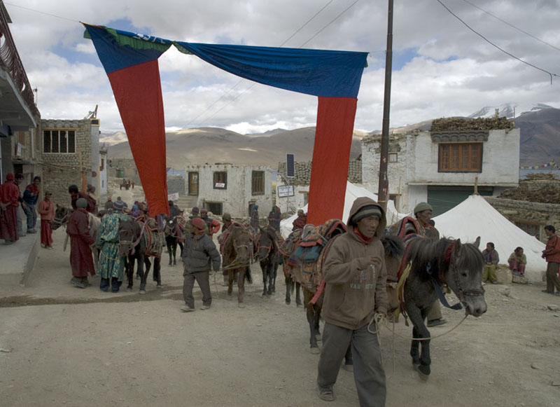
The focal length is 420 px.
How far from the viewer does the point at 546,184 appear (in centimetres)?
1920

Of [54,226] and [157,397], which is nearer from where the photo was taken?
[157,397]

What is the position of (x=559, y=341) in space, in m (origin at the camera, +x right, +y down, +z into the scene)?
(3.72, 1.83, 5.54)

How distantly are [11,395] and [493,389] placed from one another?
175 inches

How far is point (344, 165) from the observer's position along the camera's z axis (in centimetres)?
668

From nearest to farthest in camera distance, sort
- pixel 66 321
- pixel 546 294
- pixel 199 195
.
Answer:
1. pixel 66 321
2. pixel 546 294
3. pixel 199 195

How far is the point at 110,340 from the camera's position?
501 cm

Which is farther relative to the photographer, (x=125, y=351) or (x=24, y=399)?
(x=125, y=351)

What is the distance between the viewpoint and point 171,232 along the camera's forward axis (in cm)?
1052

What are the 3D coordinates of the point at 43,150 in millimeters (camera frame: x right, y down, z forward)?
(-13107, -2904, 23016)

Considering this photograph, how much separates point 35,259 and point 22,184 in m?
9.71

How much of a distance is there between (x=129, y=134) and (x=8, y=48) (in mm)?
4174

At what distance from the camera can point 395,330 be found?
5902 mm

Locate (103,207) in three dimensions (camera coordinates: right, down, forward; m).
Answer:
(-11.11, 0.26, 26.16)

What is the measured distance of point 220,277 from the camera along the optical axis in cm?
1023

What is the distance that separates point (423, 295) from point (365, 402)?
4.61ft

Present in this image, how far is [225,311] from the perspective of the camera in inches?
269

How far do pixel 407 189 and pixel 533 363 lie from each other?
1868 centimetres

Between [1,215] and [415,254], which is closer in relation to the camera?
[415,254]

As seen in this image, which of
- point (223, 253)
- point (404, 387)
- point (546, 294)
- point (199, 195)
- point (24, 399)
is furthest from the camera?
point (199, 195)

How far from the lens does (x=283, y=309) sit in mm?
7309

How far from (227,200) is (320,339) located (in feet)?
83.8

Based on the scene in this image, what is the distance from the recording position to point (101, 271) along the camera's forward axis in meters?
7.69
